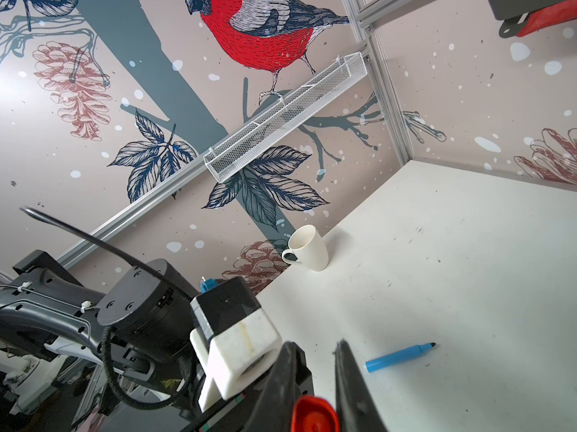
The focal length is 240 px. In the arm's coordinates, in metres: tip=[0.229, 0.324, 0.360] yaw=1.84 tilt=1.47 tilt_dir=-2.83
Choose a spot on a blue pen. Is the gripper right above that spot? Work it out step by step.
Blue pen: at (400, 355)
Where the gripper would land: below the image
Offset right in the image ≈ -0.009 m
Offset up in the image ≈ 0.171 m
Image right, in the arm's axes = (cos(yaw), sin(yaw)) = (cos(1.84), sin(1.84)) = (-0.266, 0.964)
Image up, in the arm's axes = (-sin(yaw), cos(yaw)) = (-0.964, -0.266)
Move = offset right × image right + offset up × image up = -0.009 × (-0.266, 0.964) + 0.171 × (-0.964, -0.266) = (-0.162, -0.054) m
Goal = tip + move = (0.229, 0.324) + (-0.162, -0.054) = (0.067, 0.270) m
Length of the move = √((-0.162)² + (-0.054)²) = 0.171 m
Lined up (within 0.02 m)? 0.171 ≥ 0.02, so no
